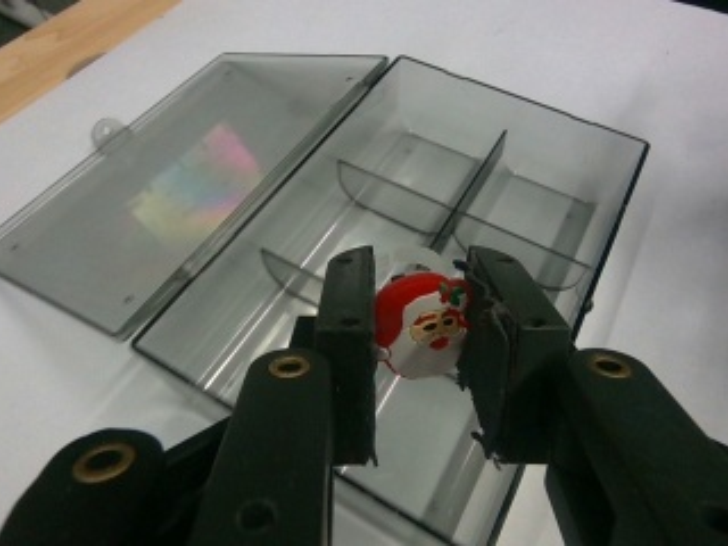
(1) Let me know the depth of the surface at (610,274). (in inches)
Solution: 8.8 inches
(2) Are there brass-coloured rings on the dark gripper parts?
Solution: Yes, there are.
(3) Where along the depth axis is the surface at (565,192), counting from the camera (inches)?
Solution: 9.8 inches
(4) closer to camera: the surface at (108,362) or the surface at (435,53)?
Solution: The surface at (108,362)
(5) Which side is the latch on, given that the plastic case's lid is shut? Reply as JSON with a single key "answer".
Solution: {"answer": "The lid isn't shut; it is open and lies to the left of the case, with a small tab on its outer edge."}
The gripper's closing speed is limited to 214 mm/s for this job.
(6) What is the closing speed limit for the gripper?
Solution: 214 mm/s
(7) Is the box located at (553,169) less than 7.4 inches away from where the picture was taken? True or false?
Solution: False
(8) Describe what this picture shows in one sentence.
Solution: A black gripper holds a small Santa face piece above an open, see-through plastic case with dividers on a white surface.
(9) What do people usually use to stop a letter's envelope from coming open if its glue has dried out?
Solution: Sticky tape
